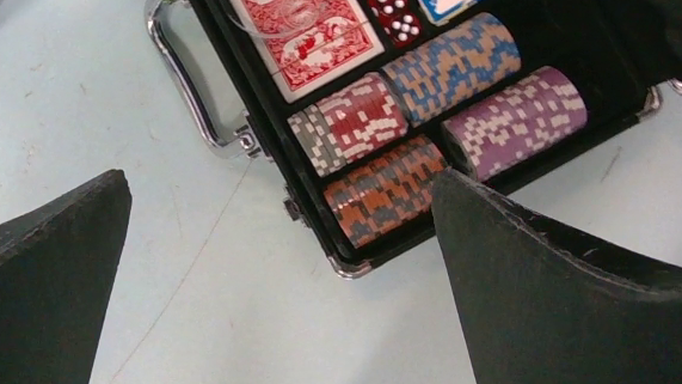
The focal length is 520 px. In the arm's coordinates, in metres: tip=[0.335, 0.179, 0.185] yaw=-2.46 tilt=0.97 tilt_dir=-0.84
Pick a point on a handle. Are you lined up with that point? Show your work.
Handle: at (243, 145)
Spot straight below the gripper: (297, 172)
Gap right in the picture ≈ -0.031 m
Gap up in the picture ≈ 0.015 m
Picture right, in the arm's axes = (cos(yaw), sin(yaw)) = (cos(-2.46), sin(-2.46)) = (-0.777, -0.630)
Picture up, in the arm's axes = (-sin(yaw), cos(yaw)) = (0.630, -0.777)
Move = gap right × picture right + gap up × picture up = -0.031 × (-0.777, -0.630) + 0.015 × (0.630, -0.777) = (0.034, 0.008) m
New position = tip + move = (0.335, 0.179) + (0.034, 0.008) = (0.369, 0.187) m
Distance to move = √(0.034² + 0.008²) = 0.035 m
Lined up (within 0.02 m)? 0.035 ≥ 0.02, so no
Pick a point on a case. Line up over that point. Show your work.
Case: at (646, 10)
Spot straight below the gripper: (297, 172)
Gap right in the picture ≈ 0.190 m
Gap up in the picture ≈ 0.087 m
Picture right, in the arm's axes = (cos(yaw), sin(yaw)) = (cos(-2.46), sin(-2.46)) = (-0.777, -0.630)
Picture up, in the arm's axes = (-sin(yaw), cos(yaw)) = (0.630, -0.777)
Move = gap right × picture right + gap up × picture up = 0.190 × (-0.777, -0.630) + 0.087 × (0.630, -0.777) = (-0.093, -0.187) m
New position = tip + move = (0.335, 0.179) + (-0.093, -0.187) = (0.242, -0.008) m
Distance to move = √((-0.093)² + (-0.187)²) = 0.209 m
Lined up before the move (within 0.02 m)? 0.209 ≥ 0.02, so no
